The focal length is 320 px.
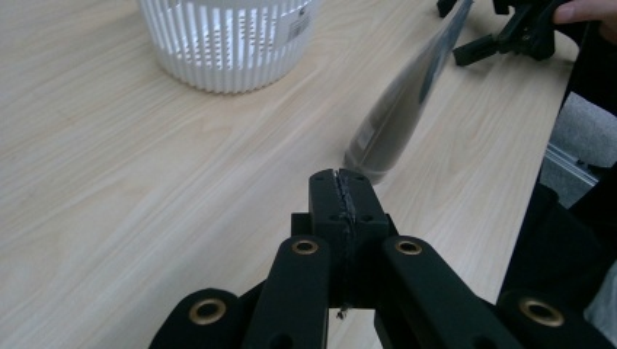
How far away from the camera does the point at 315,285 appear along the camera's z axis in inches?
2.42

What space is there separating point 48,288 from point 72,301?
0.016m

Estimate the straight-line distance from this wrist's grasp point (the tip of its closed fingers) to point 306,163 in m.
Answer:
0.140

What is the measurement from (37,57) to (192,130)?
0.471 ft

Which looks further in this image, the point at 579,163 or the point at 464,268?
the point at 579,163

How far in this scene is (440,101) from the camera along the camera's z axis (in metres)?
0.323

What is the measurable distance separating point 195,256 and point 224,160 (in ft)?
0.244

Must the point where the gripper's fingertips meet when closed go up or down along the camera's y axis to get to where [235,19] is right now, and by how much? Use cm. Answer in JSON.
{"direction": "up", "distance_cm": 11.0}

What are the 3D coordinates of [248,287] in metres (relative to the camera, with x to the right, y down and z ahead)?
(-0.038, 0.070, 0.197)

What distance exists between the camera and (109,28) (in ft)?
0.943

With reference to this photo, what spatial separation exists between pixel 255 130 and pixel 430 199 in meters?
0.153

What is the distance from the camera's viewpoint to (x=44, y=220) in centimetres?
19.4

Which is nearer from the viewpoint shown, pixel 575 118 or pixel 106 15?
pixel 106 15

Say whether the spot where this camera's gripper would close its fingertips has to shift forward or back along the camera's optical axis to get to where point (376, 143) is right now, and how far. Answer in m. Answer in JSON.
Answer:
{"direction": "forward", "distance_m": 0.099}

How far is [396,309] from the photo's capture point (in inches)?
2.76

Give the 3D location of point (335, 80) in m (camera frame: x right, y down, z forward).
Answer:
(0.026, -0.092, 0.309)

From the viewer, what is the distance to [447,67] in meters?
0.355

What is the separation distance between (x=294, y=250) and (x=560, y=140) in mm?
1619

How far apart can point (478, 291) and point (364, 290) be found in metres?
0.184

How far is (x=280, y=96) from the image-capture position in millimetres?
283

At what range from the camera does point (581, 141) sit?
4.323ft

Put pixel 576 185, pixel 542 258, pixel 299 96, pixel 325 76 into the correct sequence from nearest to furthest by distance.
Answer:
pixel 299 96 < pixel 325 76 < pixel 542 258 < pixel 576 185

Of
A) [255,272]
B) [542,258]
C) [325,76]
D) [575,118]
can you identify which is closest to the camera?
[255,272]

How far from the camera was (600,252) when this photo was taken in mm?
355

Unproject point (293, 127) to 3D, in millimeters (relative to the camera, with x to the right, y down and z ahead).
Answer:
(-13, -40, 268)

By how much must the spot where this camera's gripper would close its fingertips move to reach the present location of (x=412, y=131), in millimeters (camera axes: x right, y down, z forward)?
(59, -36, 94)

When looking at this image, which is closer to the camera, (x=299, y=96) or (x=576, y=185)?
(x=299, y=96)
